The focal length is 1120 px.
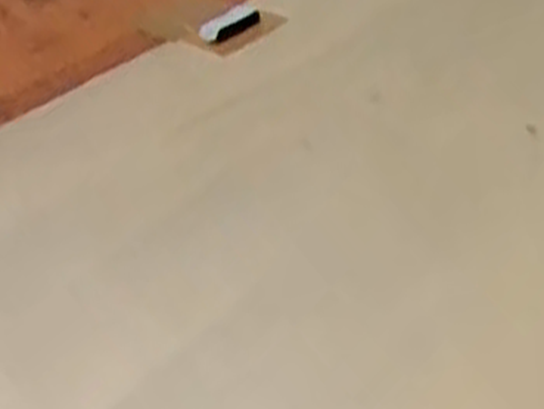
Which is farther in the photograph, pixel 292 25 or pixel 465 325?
pixel 292 25

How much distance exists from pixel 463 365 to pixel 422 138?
0.494 feet

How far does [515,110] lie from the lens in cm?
52.3

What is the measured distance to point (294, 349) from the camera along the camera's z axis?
40.0 cm

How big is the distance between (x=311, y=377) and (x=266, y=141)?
0.489ft

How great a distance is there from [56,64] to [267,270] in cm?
25.1

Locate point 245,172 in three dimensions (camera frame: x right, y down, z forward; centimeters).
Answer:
(-1.2, -1.4, 49.0)

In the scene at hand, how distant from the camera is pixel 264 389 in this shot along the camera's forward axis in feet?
1.26

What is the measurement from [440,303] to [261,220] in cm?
8.9

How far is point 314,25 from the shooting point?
0.60 m

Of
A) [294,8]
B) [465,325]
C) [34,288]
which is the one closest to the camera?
[465,325]

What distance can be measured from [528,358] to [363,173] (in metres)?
0.14

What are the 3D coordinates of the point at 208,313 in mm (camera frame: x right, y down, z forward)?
(-23, 40, 416)

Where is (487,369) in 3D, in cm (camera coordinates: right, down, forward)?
(7.2, 5.5, 37.7)

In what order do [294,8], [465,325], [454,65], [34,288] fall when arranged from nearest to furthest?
[465,325]
[34,288]
[454,65]
[294,8]

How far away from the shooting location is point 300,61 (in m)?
0.57

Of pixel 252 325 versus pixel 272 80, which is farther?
pixel 272 80

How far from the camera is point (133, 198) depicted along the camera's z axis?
1.584ft

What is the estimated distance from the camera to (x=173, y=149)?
1.664 ft

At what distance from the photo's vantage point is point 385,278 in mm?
424

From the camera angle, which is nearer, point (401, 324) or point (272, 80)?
point (401, 324)

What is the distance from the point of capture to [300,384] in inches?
15.21

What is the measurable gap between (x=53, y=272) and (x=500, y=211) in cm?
18.0
